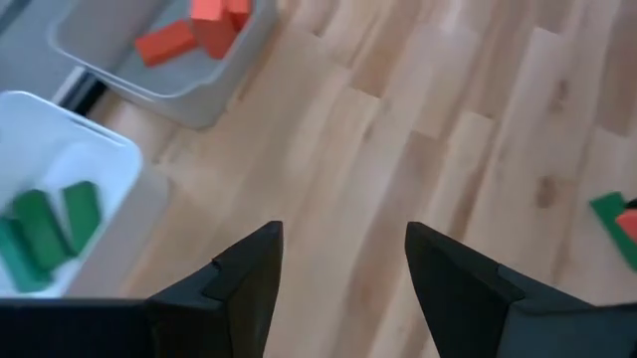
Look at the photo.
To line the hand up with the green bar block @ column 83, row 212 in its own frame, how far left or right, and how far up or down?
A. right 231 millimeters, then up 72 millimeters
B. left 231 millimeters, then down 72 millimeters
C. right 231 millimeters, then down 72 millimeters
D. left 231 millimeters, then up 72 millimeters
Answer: B
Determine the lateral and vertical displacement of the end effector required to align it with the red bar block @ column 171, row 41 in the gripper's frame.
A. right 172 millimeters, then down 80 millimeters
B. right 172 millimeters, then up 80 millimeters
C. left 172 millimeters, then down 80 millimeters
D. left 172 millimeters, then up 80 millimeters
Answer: D
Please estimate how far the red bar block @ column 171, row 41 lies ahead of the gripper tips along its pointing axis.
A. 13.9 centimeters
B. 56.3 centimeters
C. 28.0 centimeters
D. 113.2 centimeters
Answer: C
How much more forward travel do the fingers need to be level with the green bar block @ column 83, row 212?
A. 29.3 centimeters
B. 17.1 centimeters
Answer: B
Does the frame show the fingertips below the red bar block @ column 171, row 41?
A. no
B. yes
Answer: B
